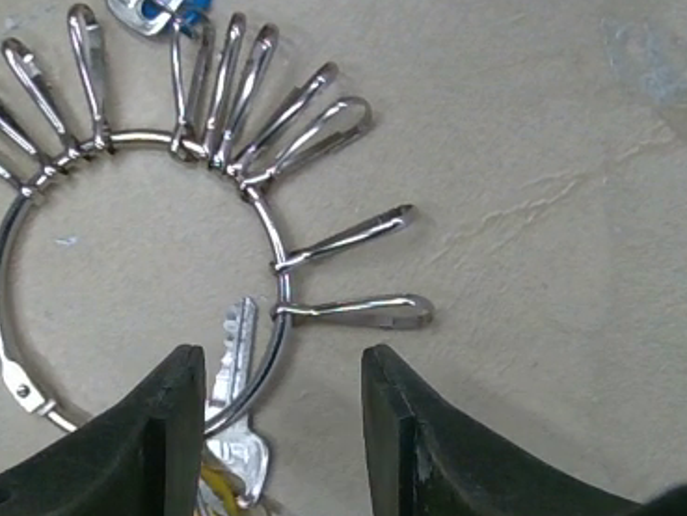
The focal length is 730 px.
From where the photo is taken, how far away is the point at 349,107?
0.608ft

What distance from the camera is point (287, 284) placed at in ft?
0.608

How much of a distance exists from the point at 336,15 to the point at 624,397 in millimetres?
117

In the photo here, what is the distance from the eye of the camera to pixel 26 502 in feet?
0.227

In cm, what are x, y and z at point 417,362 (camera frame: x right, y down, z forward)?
(1.8, 2.6, 18.3)

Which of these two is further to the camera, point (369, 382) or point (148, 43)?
point (148, 43)

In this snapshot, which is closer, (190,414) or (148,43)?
(190,414)

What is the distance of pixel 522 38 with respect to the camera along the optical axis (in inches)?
7.19

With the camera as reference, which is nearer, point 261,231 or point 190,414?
point 190,414

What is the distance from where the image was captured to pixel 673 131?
0.586ft

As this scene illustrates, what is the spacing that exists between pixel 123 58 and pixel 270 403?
0.099 m

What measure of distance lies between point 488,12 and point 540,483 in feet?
0.442

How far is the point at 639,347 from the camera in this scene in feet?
0.585

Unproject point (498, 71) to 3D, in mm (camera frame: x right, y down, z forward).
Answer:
(37, -45, 183)

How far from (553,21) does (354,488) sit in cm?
12.5

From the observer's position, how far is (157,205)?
0.190 m

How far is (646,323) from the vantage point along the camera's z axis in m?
0.178
